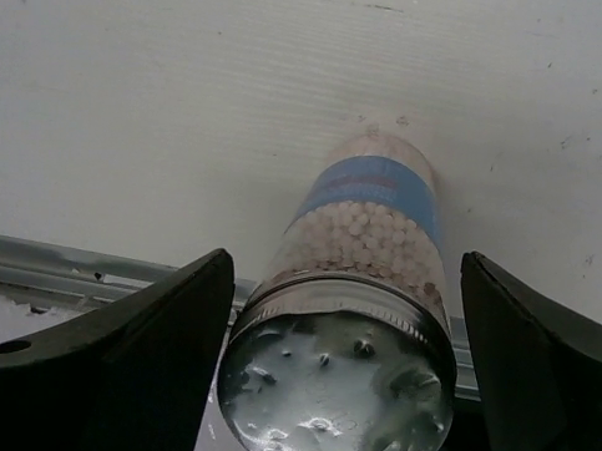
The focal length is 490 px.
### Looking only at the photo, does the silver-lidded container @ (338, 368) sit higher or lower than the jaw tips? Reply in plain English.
The silver-lidded container @ (338, 368) is lower in the photo.

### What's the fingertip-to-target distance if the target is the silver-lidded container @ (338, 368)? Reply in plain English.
Straight-line range from the fingertips to the silver-lidded container @ (338, 368): 4.4 centimeters.

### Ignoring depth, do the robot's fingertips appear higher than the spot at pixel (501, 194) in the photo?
No.

